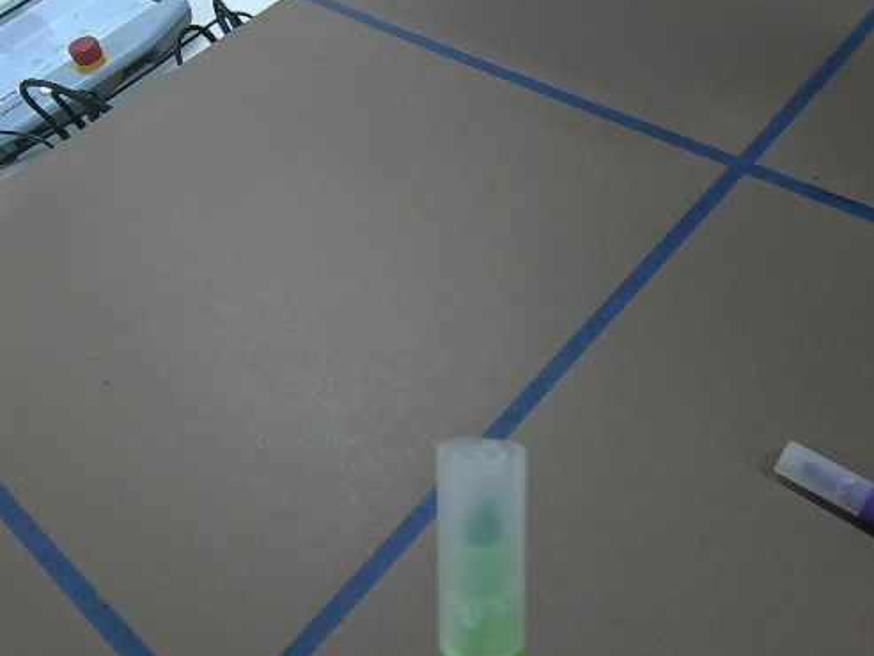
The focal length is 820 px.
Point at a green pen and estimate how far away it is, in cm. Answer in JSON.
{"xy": [483, 474], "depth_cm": 14.6}
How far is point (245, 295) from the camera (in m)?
0.47
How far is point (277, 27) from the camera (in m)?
0.65
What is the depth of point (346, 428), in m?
0.40
